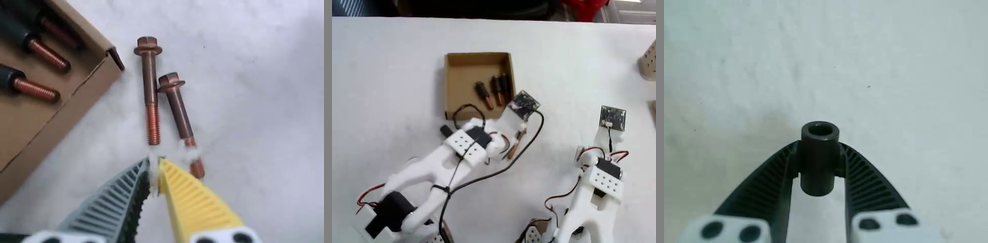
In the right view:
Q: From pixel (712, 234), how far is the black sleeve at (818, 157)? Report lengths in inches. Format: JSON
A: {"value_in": 2.2}
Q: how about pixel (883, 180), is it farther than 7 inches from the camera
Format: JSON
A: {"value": false}
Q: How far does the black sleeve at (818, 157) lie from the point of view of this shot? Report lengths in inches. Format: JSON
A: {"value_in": 4.6}
